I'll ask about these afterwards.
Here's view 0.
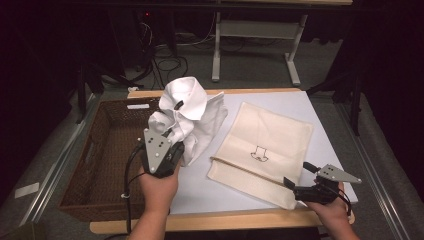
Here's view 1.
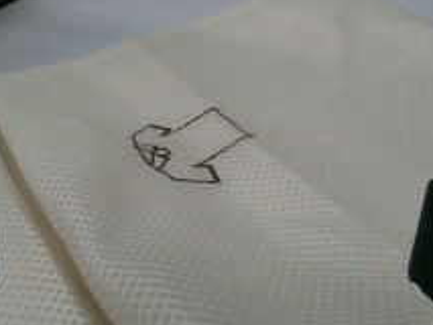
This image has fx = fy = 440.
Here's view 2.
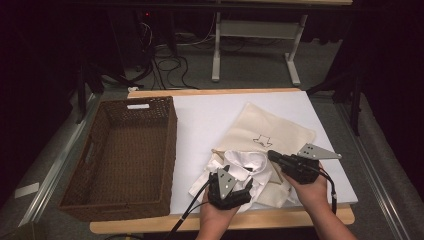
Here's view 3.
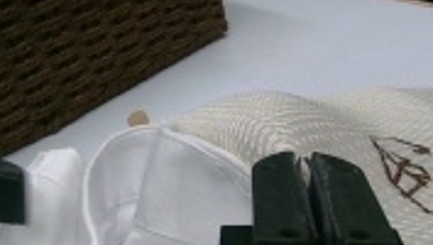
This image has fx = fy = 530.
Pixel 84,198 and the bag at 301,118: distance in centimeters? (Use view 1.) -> 13.0
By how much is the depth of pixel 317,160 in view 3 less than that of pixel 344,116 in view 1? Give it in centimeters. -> 14.7
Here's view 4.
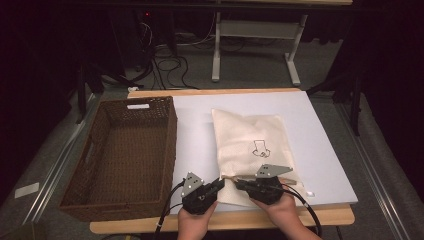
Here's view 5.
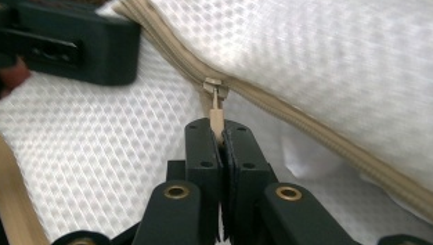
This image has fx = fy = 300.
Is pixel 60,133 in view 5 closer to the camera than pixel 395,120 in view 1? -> Yes
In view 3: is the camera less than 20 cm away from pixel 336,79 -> No
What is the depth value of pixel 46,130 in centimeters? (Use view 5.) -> 14.1
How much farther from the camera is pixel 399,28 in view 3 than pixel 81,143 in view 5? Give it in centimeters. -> 30.9
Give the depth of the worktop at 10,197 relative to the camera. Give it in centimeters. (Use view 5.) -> 18.2
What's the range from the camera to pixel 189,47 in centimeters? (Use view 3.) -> 45.9
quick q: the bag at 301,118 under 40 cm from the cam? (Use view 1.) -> Yes
